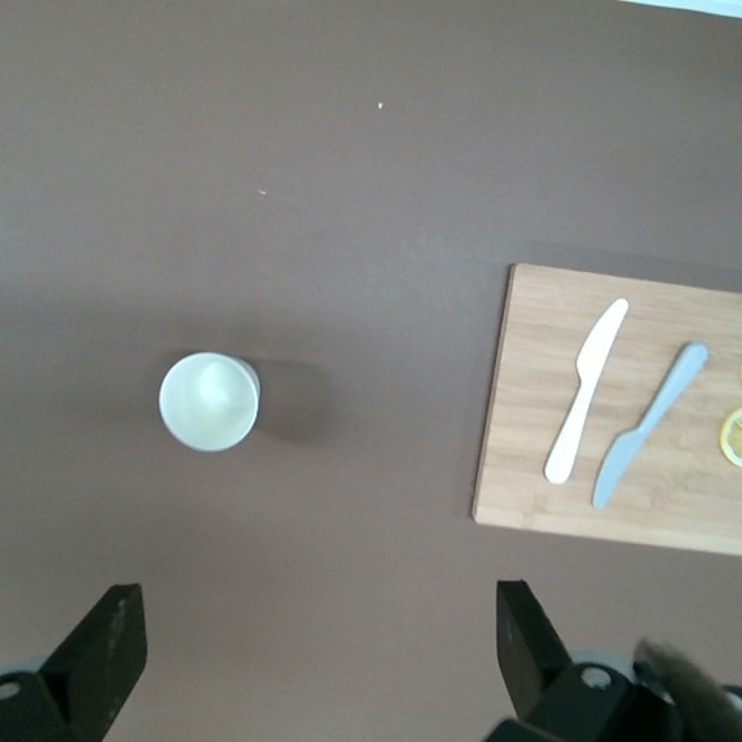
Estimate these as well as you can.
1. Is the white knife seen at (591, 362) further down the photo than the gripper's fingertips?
No.
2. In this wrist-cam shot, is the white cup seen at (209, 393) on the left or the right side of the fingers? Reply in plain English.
To center on the white cup seen at (209, 393), the arm must translate left.
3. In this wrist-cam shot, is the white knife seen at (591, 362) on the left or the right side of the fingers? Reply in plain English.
To center on the white knife seen at (591, 362), the arm must translate right.
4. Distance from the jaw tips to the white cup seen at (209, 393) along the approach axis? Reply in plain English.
The gripper's remaining advance to be level with the white cup seen at (209, 393) is 12.3 inches.
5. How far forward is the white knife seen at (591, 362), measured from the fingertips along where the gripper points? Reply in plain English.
Only counting the approach direction, the white knife seen at (591, 362) is forward of the fingertip plane by 14.5 inches.
